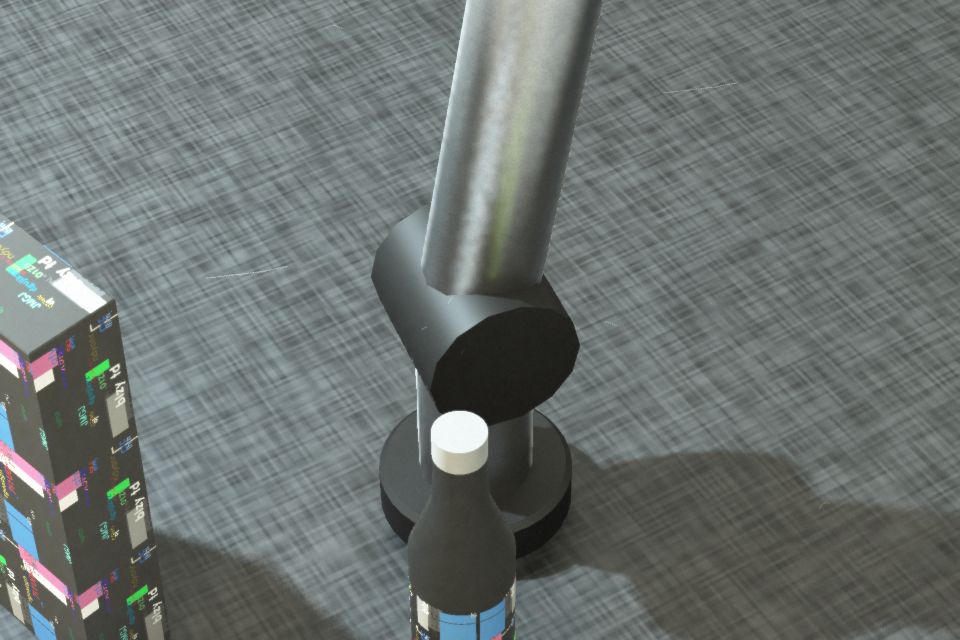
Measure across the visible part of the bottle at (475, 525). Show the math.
Real span: about 5.1 cm
Opposite edges: (414, 525), (508, 525)
Span in pixels = 508 - 414 = 94 px
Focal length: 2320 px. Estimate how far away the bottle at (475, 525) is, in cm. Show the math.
Distance from the camera = focal length * real span / span in pixels = 2320 * 5.1 / 94 = 125.9 cm
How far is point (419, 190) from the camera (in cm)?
170.1
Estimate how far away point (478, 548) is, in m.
1.255
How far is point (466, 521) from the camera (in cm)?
124.6
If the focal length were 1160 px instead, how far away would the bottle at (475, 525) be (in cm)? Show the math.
Distance from the camera = focal length * real span / span in pixels = 1160 * 5.1 / 94 = 62.9 cm
